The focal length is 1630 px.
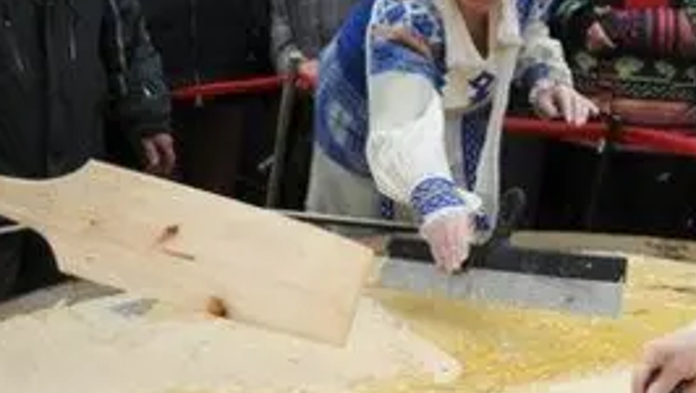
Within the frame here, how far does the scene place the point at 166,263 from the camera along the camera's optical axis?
8.66 feet

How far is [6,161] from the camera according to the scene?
399cm

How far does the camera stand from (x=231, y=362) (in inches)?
110

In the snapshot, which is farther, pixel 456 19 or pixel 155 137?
pixel 155 137

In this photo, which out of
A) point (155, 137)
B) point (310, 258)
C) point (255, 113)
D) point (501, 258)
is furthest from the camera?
point (255, 113)

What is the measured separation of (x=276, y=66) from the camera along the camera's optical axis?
4937 mm

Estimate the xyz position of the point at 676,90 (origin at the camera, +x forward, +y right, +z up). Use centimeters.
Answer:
(424, 86, 28)

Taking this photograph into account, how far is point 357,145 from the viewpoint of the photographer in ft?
11.3

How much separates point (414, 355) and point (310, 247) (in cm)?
34

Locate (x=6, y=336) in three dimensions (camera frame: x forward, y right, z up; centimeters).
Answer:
(293, -60, -25)

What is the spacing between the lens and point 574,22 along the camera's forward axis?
4301mm

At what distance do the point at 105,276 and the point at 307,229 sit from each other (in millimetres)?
332

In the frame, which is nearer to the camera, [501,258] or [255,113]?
[501,258]

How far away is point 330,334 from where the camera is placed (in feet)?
8.35

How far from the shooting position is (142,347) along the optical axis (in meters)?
2.86

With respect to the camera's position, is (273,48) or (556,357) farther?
(273,48)

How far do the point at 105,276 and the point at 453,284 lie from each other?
0.71 m

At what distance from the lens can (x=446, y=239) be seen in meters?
2.84

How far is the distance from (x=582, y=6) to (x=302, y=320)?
6.48 ft

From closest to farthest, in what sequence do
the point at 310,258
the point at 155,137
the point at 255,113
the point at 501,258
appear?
the point at 310,258
the point at 501,258
the point at 155,137
the point at 255,113

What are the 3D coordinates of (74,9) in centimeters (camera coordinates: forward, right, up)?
(399, -65, 45)

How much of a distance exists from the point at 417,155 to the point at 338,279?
0.39 m

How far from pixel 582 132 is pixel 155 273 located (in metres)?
1.58
